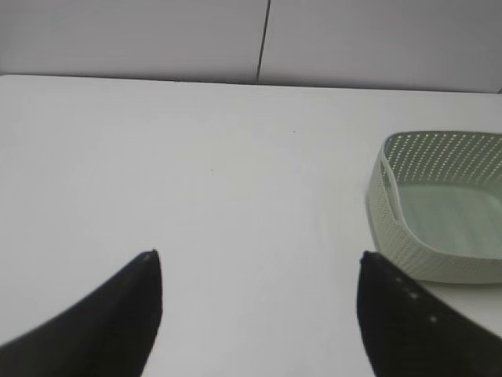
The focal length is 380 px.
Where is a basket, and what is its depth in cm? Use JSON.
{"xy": [434, 194], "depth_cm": 51.2}
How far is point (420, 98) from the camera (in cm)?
63.1
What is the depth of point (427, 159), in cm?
49.1
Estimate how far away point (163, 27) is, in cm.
54.8
